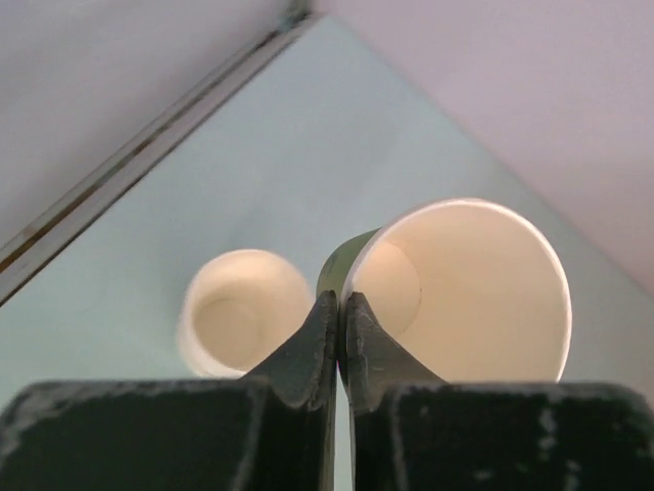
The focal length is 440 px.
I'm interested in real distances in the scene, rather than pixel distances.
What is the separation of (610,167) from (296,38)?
1.770 feet

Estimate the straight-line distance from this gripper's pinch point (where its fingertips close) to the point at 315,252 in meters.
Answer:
0.429

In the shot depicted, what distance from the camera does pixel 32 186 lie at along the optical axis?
0.456 m

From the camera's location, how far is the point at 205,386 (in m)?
0.034

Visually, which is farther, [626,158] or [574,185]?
[574,185]

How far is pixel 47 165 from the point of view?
45.4 cm

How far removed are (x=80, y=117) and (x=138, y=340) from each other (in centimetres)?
23.2

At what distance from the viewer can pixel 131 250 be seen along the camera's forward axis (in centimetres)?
49.3

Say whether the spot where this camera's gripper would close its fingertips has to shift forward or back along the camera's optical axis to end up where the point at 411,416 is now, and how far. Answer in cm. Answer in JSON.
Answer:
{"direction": "back", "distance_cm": 11.7}

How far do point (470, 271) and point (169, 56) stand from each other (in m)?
0.463

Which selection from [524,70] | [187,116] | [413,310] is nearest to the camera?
[413,310]

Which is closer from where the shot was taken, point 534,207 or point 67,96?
point 67,96

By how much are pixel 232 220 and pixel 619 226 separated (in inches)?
26.16

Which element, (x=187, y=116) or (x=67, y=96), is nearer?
(x=67, y=96)

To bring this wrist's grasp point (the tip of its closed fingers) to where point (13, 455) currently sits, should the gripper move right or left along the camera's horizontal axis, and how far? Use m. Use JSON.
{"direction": "left", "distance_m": 0.028}

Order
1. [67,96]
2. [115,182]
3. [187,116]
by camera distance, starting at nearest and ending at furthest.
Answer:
[67,96] < [115,182] < [187,116]

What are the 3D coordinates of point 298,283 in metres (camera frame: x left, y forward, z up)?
(0.020, 0.329, -0.029)

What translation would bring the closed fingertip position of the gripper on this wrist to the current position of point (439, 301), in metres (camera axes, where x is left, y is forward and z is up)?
(-0.048, 0.057, -0.008)

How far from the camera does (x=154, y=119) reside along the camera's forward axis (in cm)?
58.3

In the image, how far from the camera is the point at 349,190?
2.068 feet

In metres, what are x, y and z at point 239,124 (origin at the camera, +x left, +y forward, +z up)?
(0.117, 0.597, 0.163)

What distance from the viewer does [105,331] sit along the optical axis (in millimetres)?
457

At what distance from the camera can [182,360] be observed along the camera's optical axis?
476 mm

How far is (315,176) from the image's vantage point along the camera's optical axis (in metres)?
0.617

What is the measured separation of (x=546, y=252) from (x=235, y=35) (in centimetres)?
59.3

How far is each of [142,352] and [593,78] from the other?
2.235 feet

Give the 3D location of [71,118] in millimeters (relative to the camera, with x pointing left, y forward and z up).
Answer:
(245, 431, 122)
